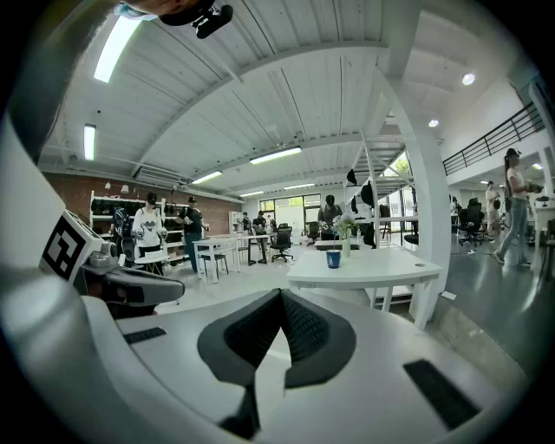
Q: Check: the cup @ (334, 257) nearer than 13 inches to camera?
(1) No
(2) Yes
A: 1
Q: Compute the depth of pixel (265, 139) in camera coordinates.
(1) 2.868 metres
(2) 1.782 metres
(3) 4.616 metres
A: 1
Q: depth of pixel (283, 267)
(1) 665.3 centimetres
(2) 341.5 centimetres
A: 2
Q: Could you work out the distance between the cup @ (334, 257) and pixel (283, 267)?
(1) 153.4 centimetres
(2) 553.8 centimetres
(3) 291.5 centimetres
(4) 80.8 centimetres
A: 3
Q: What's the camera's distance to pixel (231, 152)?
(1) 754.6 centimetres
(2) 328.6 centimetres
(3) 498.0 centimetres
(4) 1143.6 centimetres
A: 2
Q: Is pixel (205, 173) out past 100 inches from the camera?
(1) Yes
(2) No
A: 1
